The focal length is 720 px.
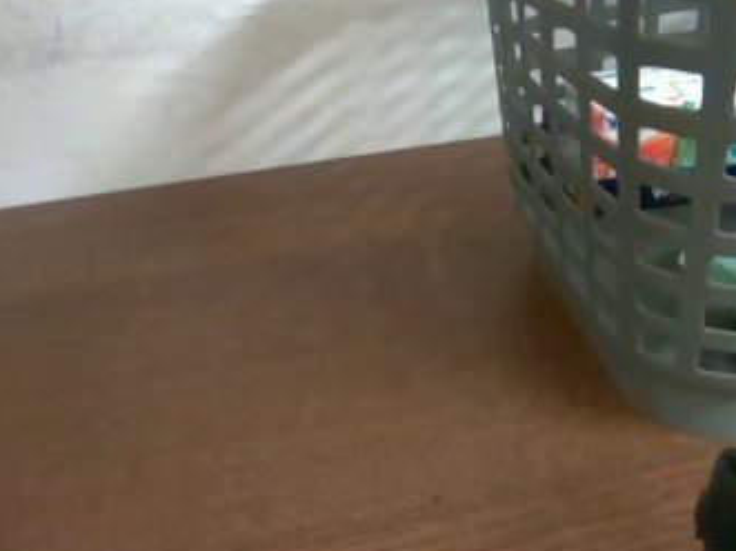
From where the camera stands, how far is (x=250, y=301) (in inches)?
17.40

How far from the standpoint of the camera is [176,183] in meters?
0.610

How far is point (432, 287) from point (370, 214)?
109 millimetres

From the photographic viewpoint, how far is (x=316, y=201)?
0.554m

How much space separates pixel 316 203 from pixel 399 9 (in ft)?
0.567

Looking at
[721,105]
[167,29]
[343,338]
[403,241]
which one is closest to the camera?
[721,105]

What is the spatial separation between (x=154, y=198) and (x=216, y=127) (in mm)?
80

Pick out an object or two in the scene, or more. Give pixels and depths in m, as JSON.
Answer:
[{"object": "container", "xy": [705, 103], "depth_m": 0.226}]

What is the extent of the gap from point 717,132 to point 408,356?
0.657 ft

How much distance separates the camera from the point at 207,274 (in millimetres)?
478

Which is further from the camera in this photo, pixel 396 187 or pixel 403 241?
pixel 396 187

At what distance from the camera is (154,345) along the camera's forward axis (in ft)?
1.354

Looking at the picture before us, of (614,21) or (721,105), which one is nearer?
(721,105)

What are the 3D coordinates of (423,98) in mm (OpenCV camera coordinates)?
(47, -152, 615)

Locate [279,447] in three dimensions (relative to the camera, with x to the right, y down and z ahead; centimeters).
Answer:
(-4.1, 7.9, 33.8)

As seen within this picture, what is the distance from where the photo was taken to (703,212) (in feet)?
0.834

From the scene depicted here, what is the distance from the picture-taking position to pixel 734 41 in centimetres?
21.0

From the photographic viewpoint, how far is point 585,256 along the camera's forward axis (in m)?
0.342
